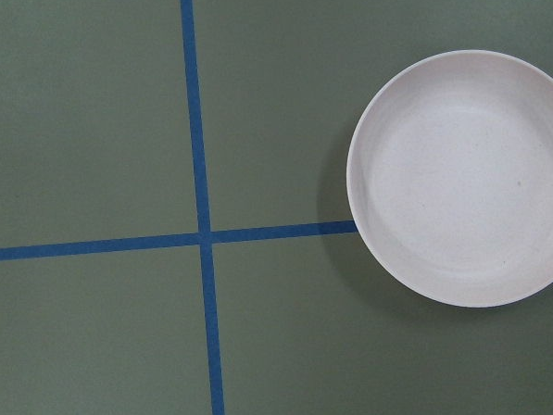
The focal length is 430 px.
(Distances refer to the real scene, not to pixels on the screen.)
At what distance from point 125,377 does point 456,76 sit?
0.352m

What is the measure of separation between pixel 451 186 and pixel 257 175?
0.154m

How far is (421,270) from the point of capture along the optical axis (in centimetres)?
32.8

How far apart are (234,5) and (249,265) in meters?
0.212

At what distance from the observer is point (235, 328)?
1.135ft

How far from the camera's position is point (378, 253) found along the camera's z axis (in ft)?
1.066

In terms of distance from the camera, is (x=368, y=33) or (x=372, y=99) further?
(x=368, y=33)

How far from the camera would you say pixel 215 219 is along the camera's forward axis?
0.348m

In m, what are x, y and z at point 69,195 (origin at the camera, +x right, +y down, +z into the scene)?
(-0.166, -0.009, 0.347)

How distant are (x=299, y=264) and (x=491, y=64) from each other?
0.216 m

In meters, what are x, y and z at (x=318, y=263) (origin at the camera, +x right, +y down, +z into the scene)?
(0.034, 0.045, 0.347)

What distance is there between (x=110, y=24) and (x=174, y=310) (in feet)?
0.778

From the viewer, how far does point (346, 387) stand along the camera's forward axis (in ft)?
1.134

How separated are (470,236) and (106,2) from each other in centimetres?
34.8

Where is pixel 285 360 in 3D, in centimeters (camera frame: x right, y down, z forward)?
(0.7, 12.4, 34.6)

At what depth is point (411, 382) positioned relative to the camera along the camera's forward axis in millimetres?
346

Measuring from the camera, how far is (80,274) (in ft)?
1.134

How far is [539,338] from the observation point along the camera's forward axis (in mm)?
346

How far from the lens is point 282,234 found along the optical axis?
0.348 metres
